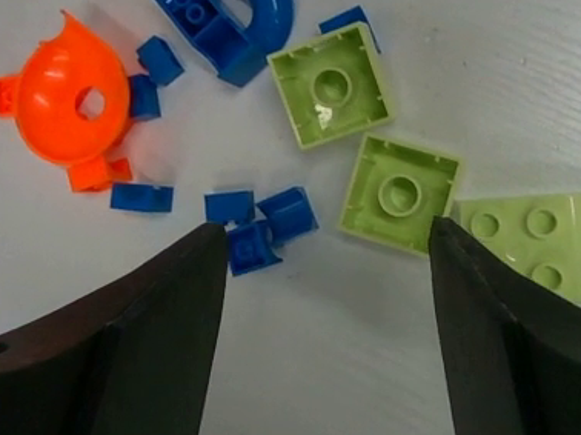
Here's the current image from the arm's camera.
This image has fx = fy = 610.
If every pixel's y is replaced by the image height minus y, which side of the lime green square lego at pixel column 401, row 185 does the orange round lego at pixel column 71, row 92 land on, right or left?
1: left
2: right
1

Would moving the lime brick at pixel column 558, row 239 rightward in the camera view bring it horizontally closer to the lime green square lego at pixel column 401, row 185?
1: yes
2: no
2

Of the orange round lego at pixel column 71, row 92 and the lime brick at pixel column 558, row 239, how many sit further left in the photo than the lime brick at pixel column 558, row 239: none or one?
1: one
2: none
1

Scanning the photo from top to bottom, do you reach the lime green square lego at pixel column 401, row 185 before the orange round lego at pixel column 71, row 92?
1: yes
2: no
2

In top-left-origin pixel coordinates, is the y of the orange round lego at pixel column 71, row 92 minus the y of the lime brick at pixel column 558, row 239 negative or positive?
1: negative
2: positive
1

